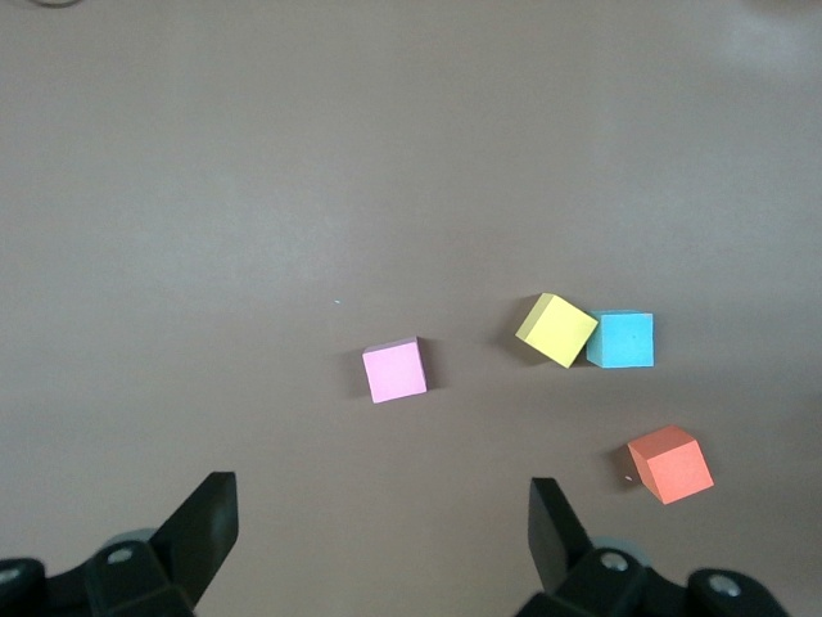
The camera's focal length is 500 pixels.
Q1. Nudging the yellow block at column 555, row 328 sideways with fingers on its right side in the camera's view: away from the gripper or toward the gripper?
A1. toward the gripper

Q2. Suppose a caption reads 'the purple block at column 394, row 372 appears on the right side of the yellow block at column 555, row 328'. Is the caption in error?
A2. yes

